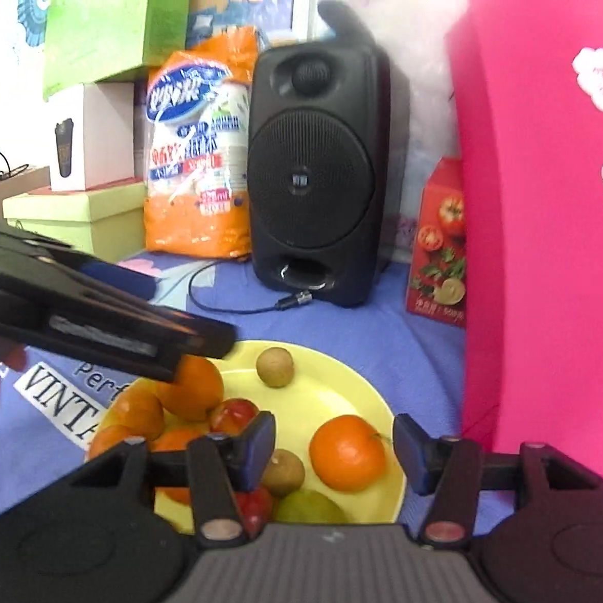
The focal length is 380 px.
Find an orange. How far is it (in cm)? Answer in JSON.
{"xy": [347, 453], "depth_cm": 17.9}
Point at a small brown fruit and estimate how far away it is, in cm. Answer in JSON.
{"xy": [275, 367], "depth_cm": 24.3}
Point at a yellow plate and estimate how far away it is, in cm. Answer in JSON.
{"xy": [328, 373], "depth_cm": 24.9}
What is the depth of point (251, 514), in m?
0.153
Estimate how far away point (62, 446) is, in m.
0.196
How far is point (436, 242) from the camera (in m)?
0.287
